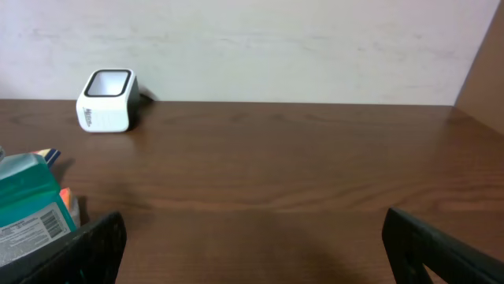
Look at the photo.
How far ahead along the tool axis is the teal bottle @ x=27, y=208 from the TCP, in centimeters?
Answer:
7.6
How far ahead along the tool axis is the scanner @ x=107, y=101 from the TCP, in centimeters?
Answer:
35.2
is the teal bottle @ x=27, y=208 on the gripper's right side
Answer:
no
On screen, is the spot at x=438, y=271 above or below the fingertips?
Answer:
below
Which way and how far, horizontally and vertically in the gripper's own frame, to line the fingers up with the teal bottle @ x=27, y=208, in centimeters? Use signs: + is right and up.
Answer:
-16.4, -5.1
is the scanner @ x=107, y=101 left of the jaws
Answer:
yes
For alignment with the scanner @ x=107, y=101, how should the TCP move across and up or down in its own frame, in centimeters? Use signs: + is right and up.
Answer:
-24.7, -4.8
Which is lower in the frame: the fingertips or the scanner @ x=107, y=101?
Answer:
the fingertips
